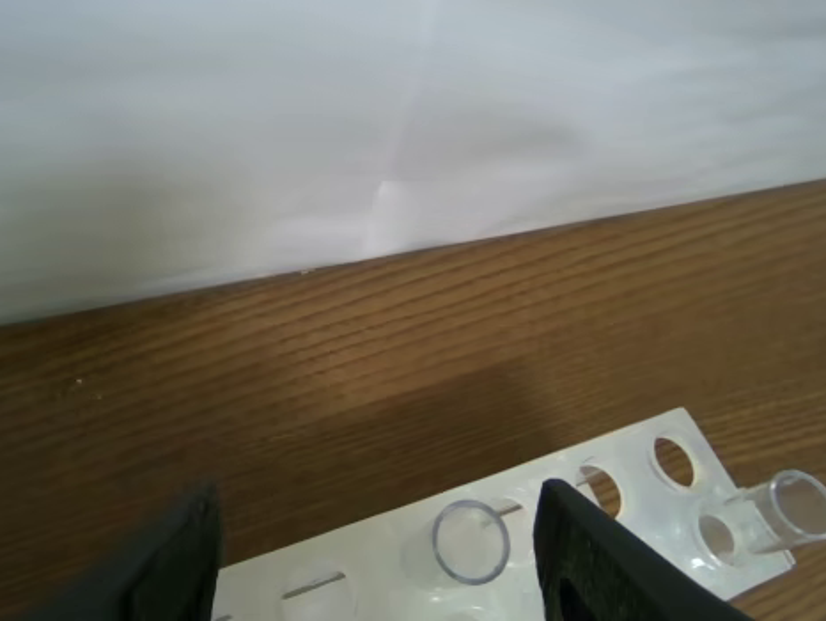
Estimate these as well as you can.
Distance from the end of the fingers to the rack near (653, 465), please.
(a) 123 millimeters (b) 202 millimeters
a

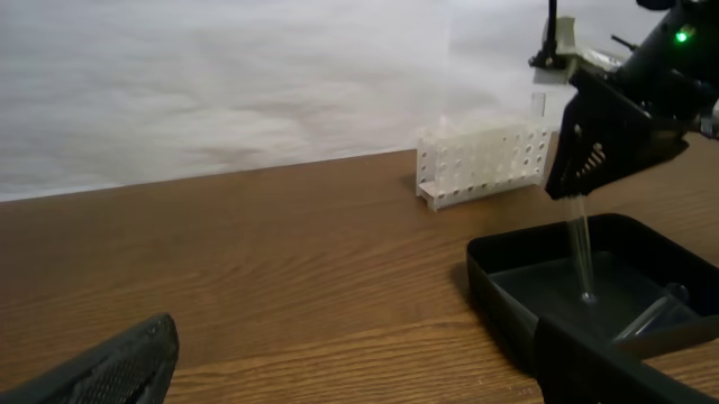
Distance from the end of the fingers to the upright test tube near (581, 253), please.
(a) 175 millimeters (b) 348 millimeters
b

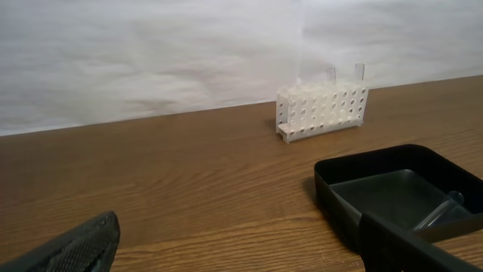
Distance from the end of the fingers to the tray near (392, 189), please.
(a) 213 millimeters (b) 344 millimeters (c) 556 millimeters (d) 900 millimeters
b

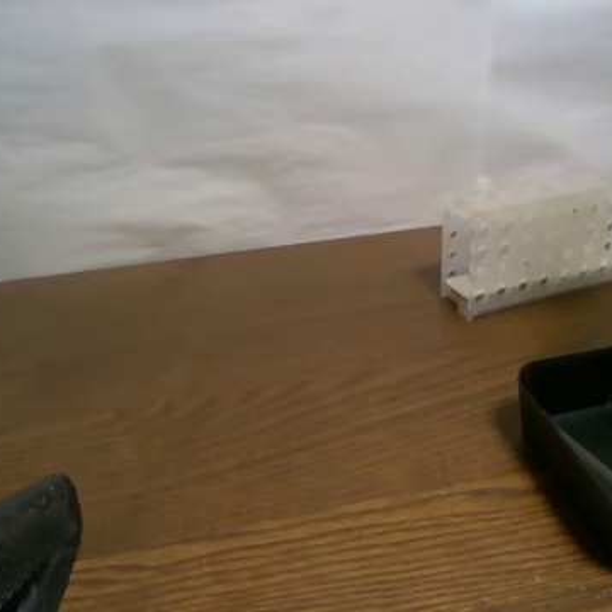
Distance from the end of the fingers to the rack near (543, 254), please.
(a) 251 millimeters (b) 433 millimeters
b

